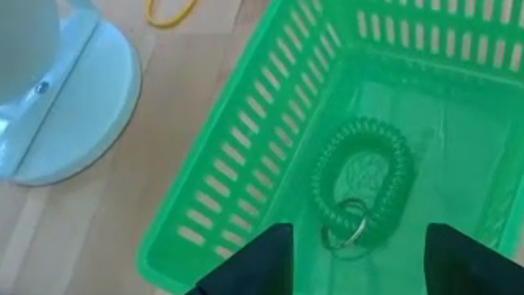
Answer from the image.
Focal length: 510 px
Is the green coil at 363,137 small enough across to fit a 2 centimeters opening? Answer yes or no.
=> no
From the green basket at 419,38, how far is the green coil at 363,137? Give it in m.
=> 0.051 meters
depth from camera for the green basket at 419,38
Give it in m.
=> 0.227 meters
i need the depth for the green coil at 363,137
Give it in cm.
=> 22.5 centimeters
